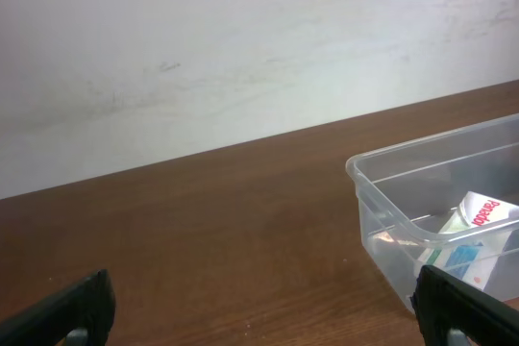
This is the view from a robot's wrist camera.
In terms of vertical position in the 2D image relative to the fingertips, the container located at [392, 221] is further up.
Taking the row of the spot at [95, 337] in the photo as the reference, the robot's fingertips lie above it.
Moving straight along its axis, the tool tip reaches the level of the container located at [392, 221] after 5 in.
